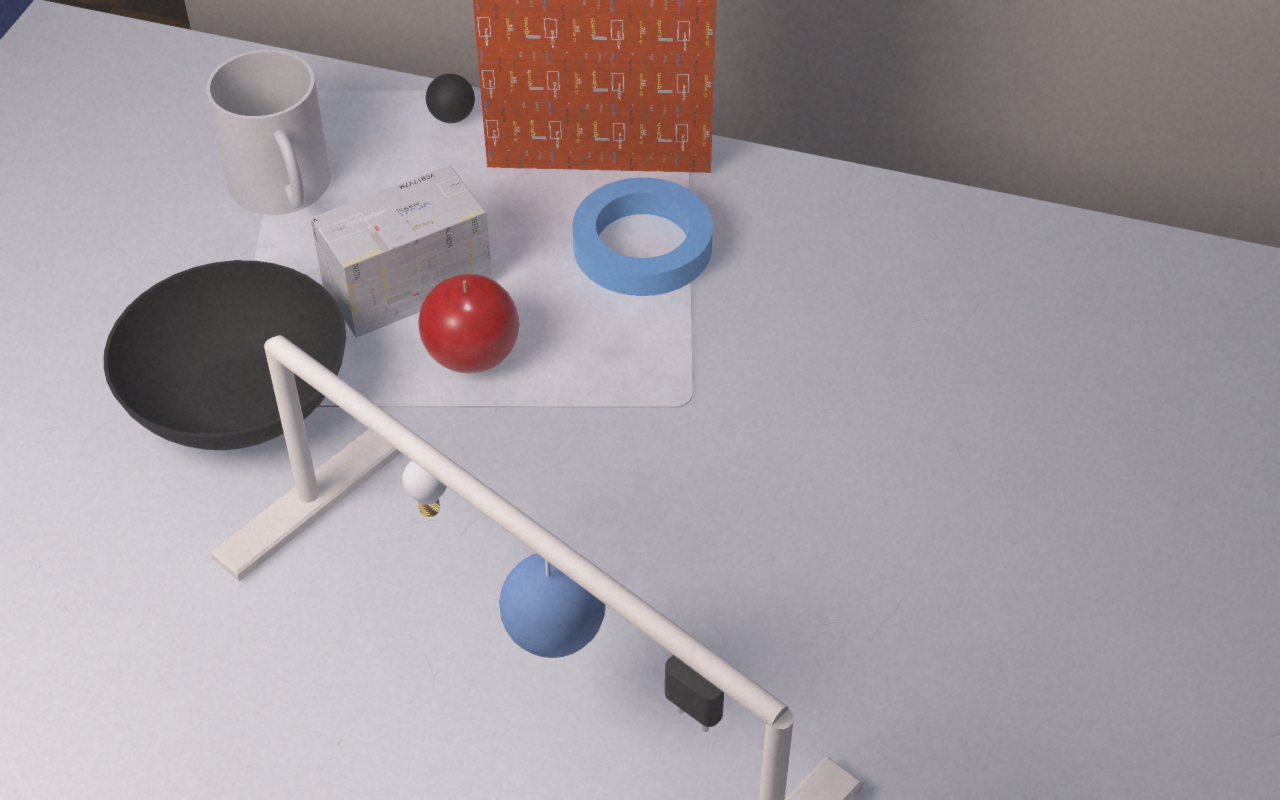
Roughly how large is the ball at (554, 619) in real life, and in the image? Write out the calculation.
Actual size ≈ 6.3 cm
Edges: (504, 582), (586, 643)
Apparent size = √((586 − 504)² + (643 − 582)²) = 102 px
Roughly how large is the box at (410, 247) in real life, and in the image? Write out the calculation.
Actual size ≈ 13.8 cm
Edges: (322, 281), (486, 219)
Apparent size = √((486 − 322)² + (281 − 219)²) = 175 px
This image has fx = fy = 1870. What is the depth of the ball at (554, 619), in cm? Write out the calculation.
Distance = focal length × actual size / apparent size = 1870 × 6.3 / 102 = 115.5 cm
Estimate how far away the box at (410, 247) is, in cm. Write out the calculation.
Distance = focal length × actual size / apparent size = 1870 × 13.8 / 175 = 147.5 cm
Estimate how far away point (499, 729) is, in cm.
123.8
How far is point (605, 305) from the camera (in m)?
1.491
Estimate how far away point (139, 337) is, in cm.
141.9
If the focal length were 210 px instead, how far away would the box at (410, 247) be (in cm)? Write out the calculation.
Distance = focal length × actual size / apparent size = 210 × 13.8 / 175 = 16.6 cm
